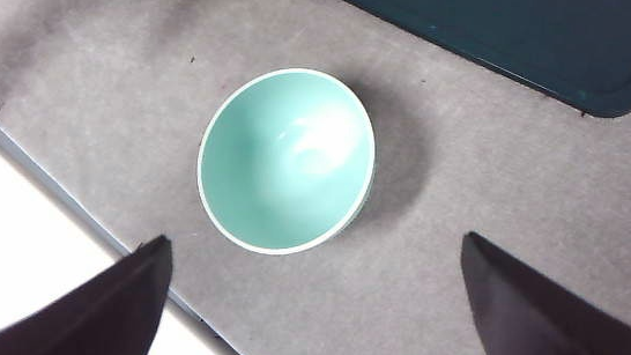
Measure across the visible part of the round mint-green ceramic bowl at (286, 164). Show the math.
Physical size ~ 12.0 cm
Edge pixels: (286, 69), (286, 253)
Size in pixels = 253 - 69 = 184 px
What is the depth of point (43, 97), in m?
0.484
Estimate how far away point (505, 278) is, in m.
0.098
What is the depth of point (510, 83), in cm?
35.0
